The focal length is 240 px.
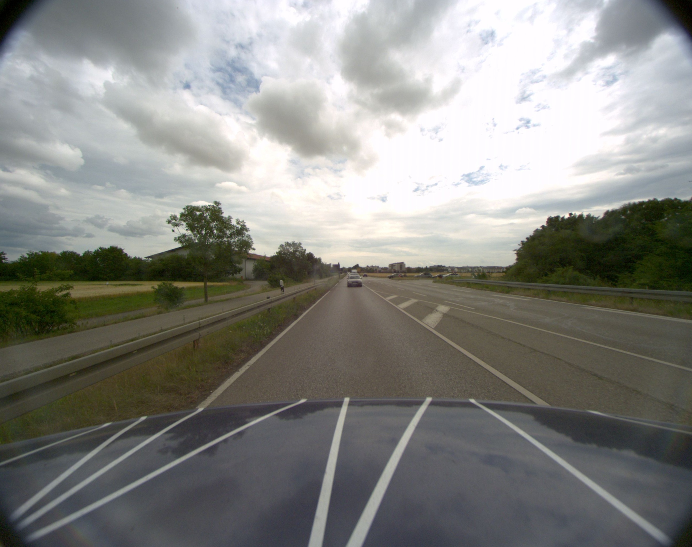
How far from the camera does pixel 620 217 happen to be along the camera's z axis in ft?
85.0

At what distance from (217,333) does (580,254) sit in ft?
87.9

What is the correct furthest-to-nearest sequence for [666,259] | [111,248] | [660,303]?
[111,248] → [666,259] → [660,303]

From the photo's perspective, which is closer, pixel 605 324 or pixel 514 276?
pixel 605 324

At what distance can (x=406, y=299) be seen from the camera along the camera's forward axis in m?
15.0

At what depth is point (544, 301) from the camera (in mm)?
11985

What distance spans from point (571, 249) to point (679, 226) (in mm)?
8600

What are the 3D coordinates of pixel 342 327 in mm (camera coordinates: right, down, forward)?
(-149, 1608, 7687)

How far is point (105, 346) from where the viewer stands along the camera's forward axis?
6322mm

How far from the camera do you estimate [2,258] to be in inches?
2088

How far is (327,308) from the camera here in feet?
38.7

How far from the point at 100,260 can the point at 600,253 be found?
81.1 meters

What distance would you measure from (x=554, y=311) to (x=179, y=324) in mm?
14317

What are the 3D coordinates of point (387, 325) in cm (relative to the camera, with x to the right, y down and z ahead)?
(128, 157, 776)

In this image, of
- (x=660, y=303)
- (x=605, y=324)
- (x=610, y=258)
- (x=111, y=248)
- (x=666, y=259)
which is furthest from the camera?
(x=111, y=248)

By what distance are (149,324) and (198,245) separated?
6345 millimetres

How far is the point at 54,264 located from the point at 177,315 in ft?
247

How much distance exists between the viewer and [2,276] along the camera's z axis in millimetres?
52033

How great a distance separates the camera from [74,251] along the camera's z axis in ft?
176

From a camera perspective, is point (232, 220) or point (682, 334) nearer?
point (682, 334)

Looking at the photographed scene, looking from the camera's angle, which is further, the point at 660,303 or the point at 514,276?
the point at 514,276

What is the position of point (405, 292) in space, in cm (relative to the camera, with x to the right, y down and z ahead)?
(473, 133, 1976)

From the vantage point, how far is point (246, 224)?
17148 millimetres
